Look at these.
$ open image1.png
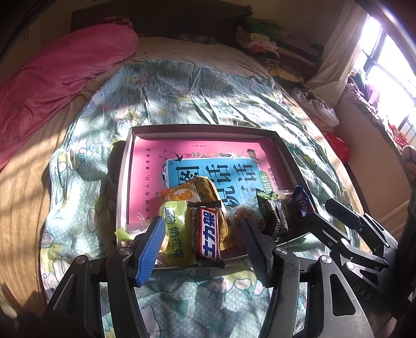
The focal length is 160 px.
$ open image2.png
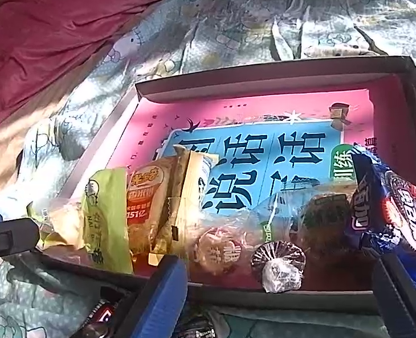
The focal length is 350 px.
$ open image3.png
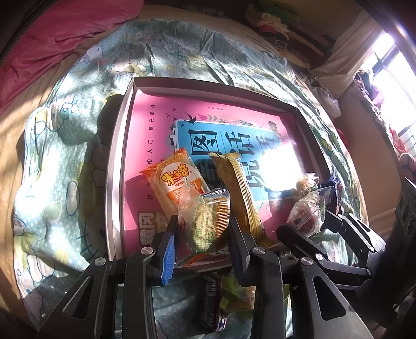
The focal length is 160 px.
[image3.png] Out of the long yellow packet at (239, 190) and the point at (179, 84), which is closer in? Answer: The long yellow packet at (239, 190) is in front.
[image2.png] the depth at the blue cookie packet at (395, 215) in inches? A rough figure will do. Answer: I'd estimate 6 inches.
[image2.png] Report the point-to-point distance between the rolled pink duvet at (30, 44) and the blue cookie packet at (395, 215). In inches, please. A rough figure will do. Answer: Roughly 28 inches in a straight line.
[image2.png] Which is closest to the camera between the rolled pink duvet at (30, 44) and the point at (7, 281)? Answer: the point at (7, 281)
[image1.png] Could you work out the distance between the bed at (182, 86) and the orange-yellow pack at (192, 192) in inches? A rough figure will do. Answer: Looks like 15 inches.
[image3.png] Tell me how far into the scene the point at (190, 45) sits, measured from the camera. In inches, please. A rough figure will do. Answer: The camera is 13 inches from the point at (190, 45).
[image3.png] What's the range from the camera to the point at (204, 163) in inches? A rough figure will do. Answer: Roughly 7 inches.
